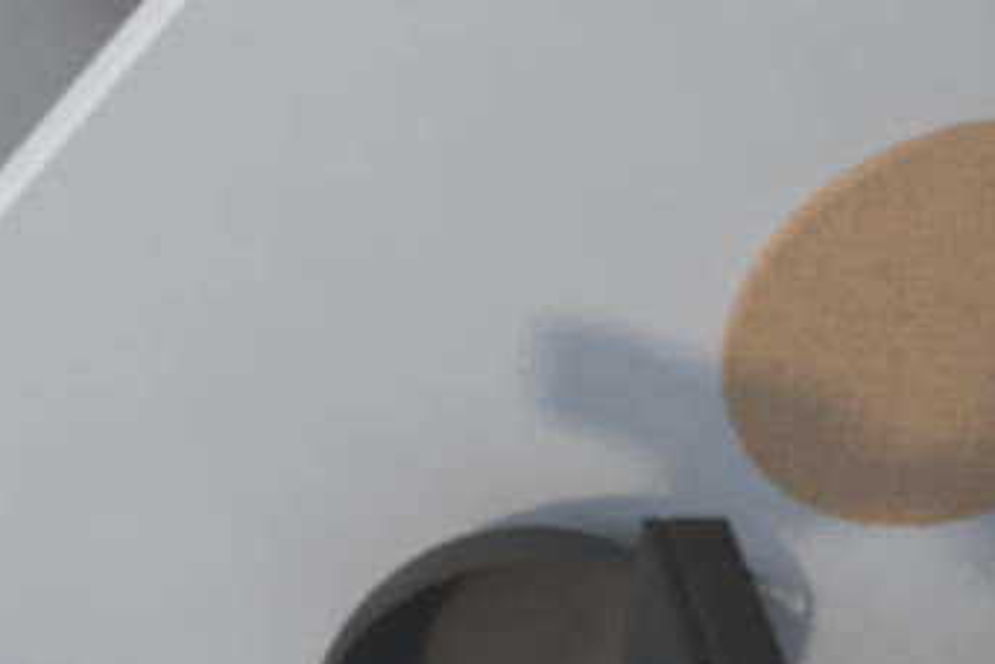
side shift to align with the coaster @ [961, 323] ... 5.4 inches to the right
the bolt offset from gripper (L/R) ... 4.3 inches to the right
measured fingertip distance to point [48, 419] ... 5.0 inches
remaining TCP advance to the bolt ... 4.0 inches
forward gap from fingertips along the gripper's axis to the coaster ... 4.1 inches
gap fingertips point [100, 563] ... 5.7 inches
